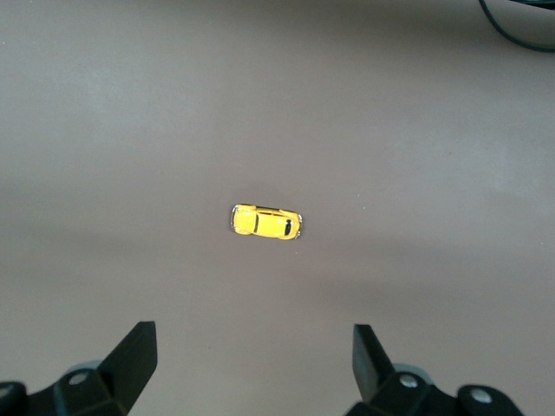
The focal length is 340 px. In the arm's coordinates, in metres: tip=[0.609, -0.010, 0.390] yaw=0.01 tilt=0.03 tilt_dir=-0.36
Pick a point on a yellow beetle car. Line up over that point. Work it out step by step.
Yellow beetle car: pixel (263, 221)
Going straight down, the gripper lands at: (264, 219)
Gap right in the picture ≈ -0.002 m
Gap up in the picture ≈ -0.003 m
Picture right, in the arm's axes = (cos(yaw), sin(yaw)) = (cos(0.01), sin(0.01)) = (1.000, 0.010)
Picture up, in the arm's axes = (-sin(yaw), cos(yaw)) = (-0.010, 1.000)
Move = gap right × picture right + gap up × picture up = -0.002 × (1.000, 0.010) + (-0.003) × (-0.010, 1.000) = (-0.002, -0.003) m
New position = tip + move = (0.609, -0.010) + (-0.002, -0.003) = (0.607, -0.013) m
Distance to move = √((-0.002)² + (-0.003)²) = 0.004 m
Lined up to begin with (within 0.02 m)? 0.004 < 0.02, so yes
